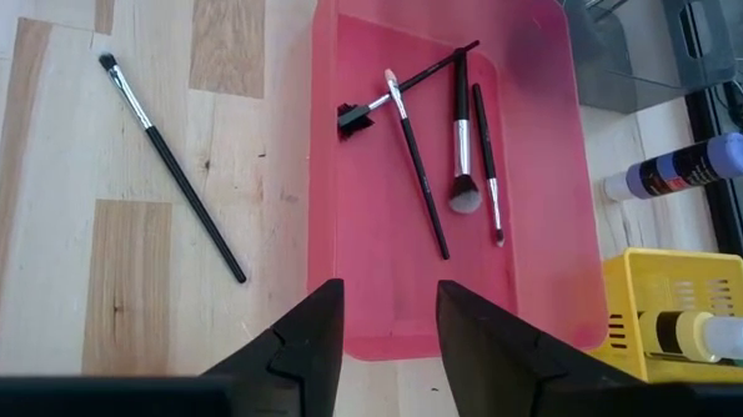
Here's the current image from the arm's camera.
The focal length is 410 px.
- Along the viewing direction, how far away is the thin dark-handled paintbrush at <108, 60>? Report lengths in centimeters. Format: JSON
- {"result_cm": 23.0}
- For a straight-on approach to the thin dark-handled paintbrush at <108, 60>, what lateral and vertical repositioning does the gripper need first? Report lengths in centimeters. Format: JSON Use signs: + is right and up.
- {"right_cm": -15.1, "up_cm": 6.4}
